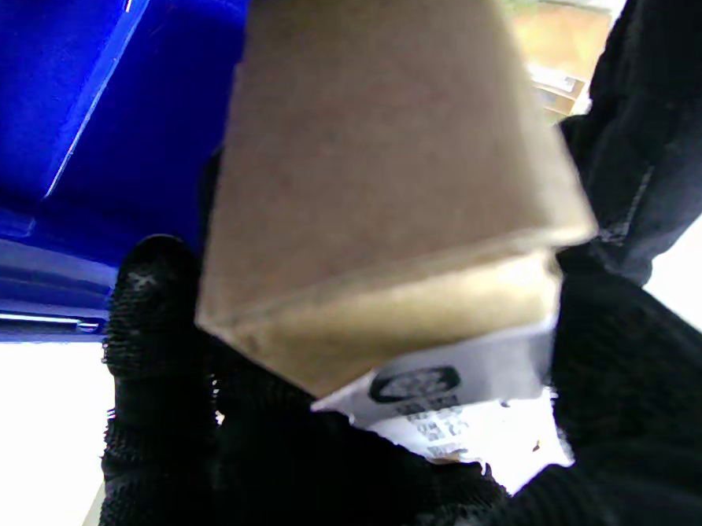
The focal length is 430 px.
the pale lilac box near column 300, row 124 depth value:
not visible
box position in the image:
column 7, row 140
